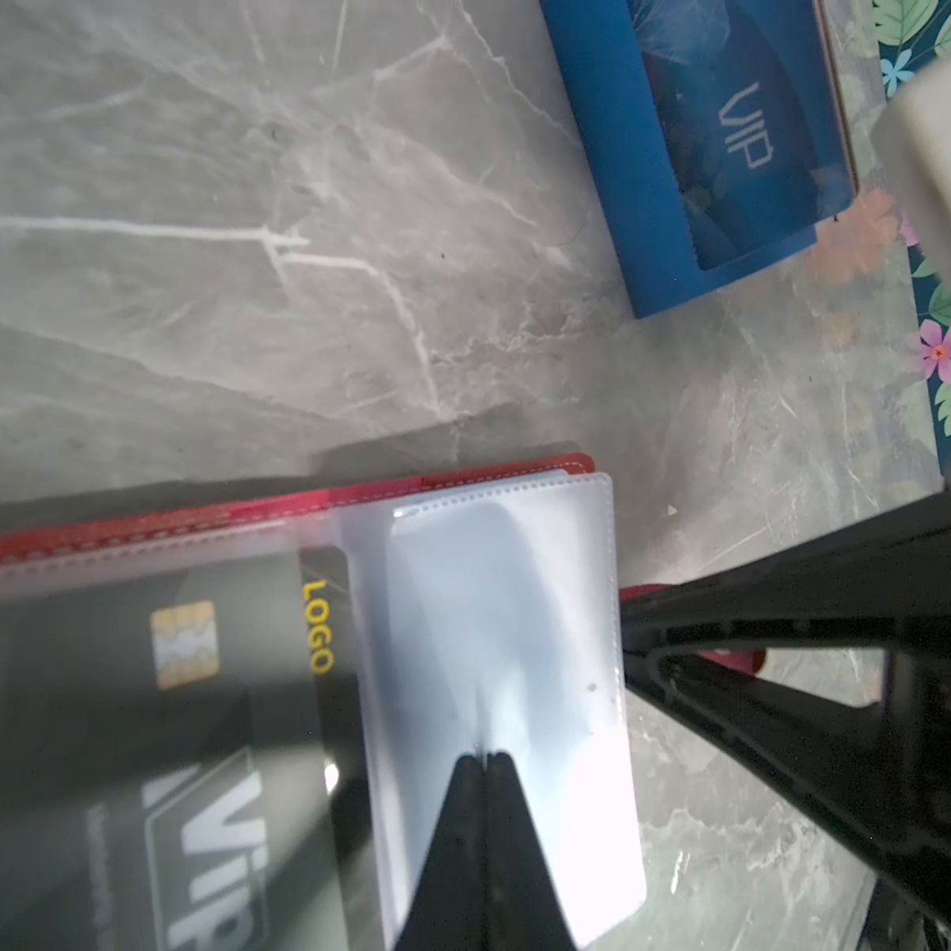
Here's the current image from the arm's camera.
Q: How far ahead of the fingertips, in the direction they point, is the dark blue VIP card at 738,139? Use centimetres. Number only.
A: 12.8
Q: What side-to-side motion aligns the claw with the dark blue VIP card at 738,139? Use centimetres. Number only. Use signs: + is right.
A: 7.8
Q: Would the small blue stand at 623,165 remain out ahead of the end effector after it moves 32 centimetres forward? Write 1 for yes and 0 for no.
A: 0
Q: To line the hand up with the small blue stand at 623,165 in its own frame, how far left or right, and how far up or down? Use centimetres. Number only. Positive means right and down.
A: 4.5, -9.6
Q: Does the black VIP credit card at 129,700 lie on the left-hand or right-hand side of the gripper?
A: left
